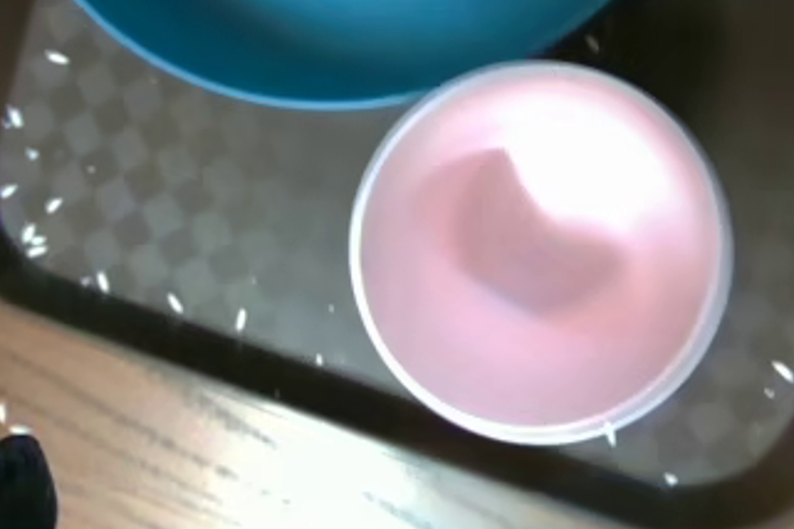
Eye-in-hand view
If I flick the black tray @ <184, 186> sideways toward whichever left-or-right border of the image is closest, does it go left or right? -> Left
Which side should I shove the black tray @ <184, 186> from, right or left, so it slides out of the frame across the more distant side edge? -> Left
